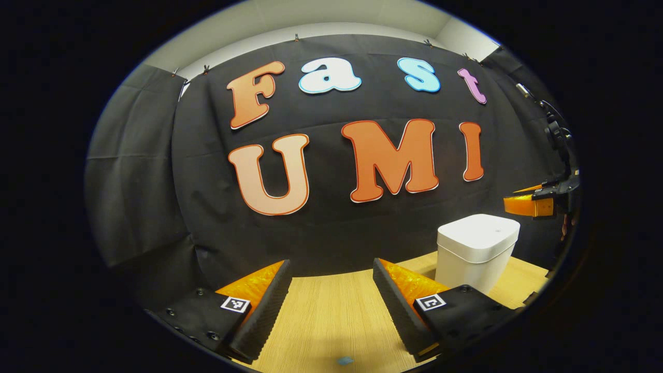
Tell me the distance between the wooden table at pixel (331,316) and the spot at (247,220). 48.0 cm.
Tell me the distance from the viewpoint to the wooden table at pixel (331,316). 35.7 cm.
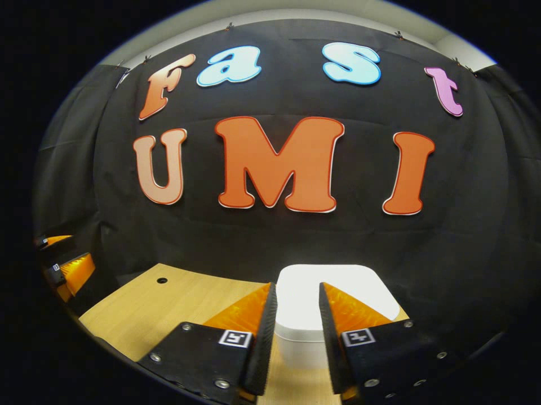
Tell me the distance between the spot at (373,151) and the bin lid at pixel (366,292). 42.7 cm.
Tell me the distance from the viewpoint to the table at pixel (158,304). 51.6 cm.
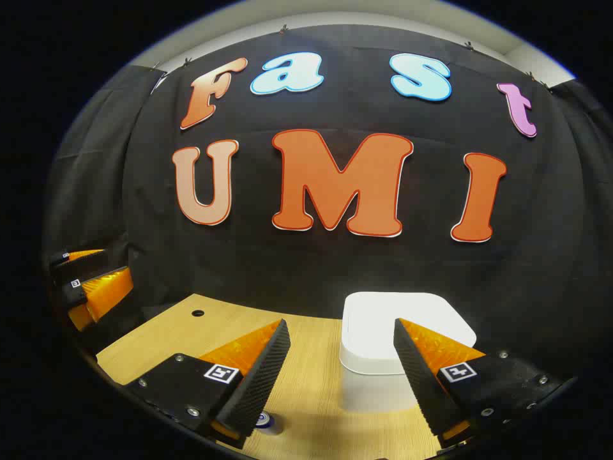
Tell me the distance between the desktop at pixel (312,383) and the spot at (378,188). 57.9 cm.
Tell me the distance from the viewpoint to the spot at (506,227). 42.4 cm.
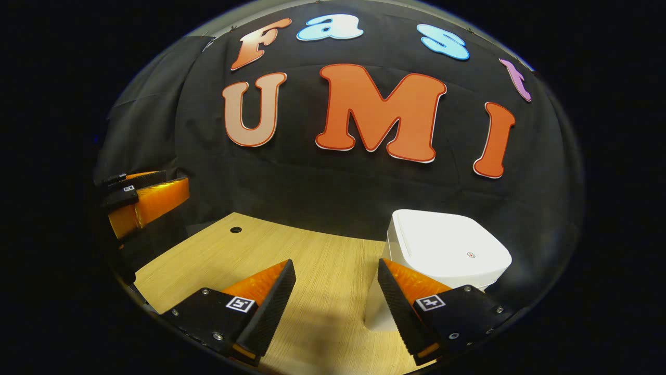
Tell me the distance between the spot at (342,198) and the desktop at pixel (291,255). 29.0 cm.
Tell me the distance from the viewpoint to the spot at (456,283). 12.9 cm.
